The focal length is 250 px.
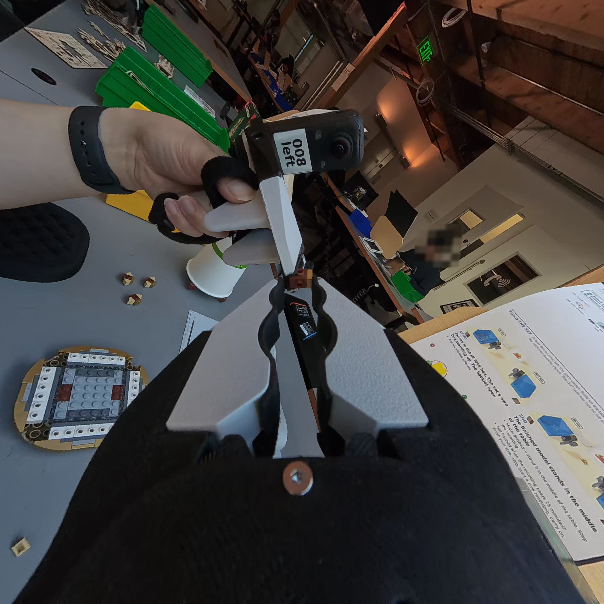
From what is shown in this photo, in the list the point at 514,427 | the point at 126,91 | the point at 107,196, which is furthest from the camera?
the point at 126,91

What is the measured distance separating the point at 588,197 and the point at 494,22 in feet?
8.97

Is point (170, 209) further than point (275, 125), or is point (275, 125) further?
point (275, 125)

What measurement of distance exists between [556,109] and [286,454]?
17.844ft

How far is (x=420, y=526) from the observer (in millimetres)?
44

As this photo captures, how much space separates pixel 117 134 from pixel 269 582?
27.5cm

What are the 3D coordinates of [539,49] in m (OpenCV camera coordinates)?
(3.043, -3.237, 3.253)

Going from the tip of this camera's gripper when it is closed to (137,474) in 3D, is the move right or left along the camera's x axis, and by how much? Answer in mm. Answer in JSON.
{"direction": "left", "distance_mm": 34}

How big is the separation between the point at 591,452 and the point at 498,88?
19.007ft

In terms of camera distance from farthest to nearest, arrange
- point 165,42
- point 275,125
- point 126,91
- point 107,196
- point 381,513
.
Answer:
point 165,42 > point 126,91 > point 107,196 > point 275,125 > point 381,513

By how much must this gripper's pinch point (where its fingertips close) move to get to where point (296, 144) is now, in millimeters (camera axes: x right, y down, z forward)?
(-3, -131, 78)

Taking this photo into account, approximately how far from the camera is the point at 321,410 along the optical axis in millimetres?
475

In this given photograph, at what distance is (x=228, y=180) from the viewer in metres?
0.17

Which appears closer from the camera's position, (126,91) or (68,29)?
(126,91)

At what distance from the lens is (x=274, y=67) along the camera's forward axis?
187.23 inches

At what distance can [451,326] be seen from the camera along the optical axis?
0.43 m

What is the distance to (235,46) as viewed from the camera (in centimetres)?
489.1

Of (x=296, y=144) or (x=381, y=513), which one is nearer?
(x=381, y=513)

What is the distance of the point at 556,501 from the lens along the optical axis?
0.29 m

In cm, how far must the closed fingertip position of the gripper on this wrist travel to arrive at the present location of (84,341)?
28.0

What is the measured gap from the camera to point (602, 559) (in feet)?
0.87

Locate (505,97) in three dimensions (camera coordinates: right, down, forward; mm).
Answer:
(3121, -3136, 3895)

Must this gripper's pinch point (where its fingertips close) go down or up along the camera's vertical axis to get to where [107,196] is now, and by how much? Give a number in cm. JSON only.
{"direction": "up", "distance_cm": 15.6}

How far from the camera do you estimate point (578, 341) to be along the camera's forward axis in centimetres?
35.9

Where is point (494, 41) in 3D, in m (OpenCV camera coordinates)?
(2.860, -3.852, 3.755)

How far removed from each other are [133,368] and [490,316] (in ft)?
1.69

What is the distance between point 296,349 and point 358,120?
0.45m
